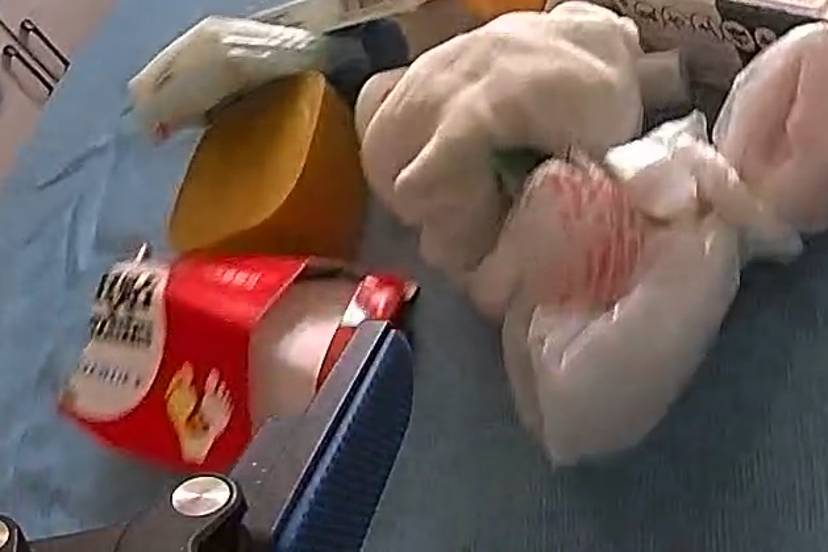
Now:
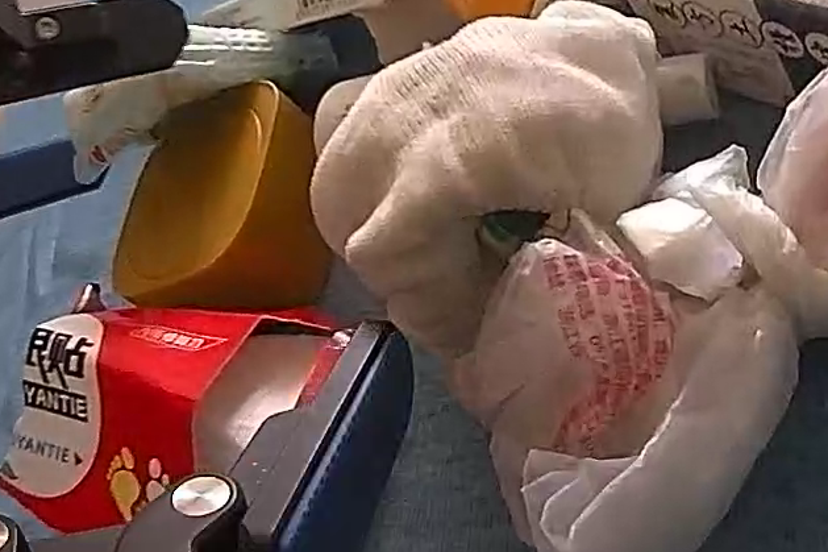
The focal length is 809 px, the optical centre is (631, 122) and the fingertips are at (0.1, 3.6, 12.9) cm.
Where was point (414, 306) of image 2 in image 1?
[445, 225]
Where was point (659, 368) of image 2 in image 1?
[631, 265]
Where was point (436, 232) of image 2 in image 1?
[468, 164]
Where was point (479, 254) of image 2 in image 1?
[497, 187]
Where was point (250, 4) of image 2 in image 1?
[297, 9]
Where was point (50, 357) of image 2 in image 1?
[119, 294]
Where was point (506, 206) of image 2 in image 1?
[522, 144]
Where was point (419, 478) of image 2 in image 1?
[436, 392]
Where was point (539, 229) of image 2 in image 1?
[545, 160]
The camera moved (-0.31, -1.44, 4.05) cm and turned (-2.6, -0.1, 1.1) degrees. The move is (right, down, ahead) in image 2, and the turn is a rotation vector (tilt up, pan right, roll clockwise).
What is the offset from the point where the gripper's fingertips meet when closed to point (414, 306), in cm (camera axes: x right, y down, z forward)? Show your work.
Same point in image 1: (445, 225)
Lens distortion: small
Without the rotation = (445, 225) rotated by (2.6, 0.1, -1.1) degrees = (449, 191)
Parallax in y = 191 − 306 = -115 px
Pixels from centre = 191 − 122 = 69 px
Depth = (focal length × move down − pixels from centre × move ahead) / parallax = (809 × (-1.44) − 69 × 4.05) / (-115) = (-1164.96 − 279.45) / (-115) = -1444.41 / (-115) = 12.6 cm
Right of the camera ≈ -3.5 cm
Down from the camera ≈ 3.0 cm
From the fingertips = (right, down, depth) − fingertips = (-3.5, 3.0, 12.6) − (0.1, 3.6, 12.9) = (-3.6, -0.6, -0.3) cm
Between the fingers? maybe
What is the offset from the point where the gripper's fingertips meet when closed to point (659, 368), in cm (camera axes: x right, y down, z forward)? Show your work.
Same point in image 1: (631, 265)
Lens distortion: small
Without the rotation = (631, 265) rotated by (2.6, 0.1, -1.1) degrees = (635, 227)
Parallax in y = 227 − 368 = -141 px
Pixels from centre = 227 − 122 = 105 px
Depth = (focal length × move down − pixels from centre × move ahead) / parallax = (809 × (-1.44) − 105 × 4.05) / (-141) = (-1164.96 − 425.25) / (-141) = -1590.21 / (-141) = 11.3 cm
Right of the camera = (x − centre x) × depth / focal length = (659 − 631) × 11.3 / 809 = 0.4 cm
Down from the camera = (y − centre y) × depth / focal length = (368 − 122) × 11.3 / 809 = 3.4 cm
From the fingertips = (right, down, depth) − fingertips = (0.4, 3.4, 11.3) − (0.1, 3.6, 12.9) = (0.3, -0.2, -1.6) cm
Between the fingers? yes
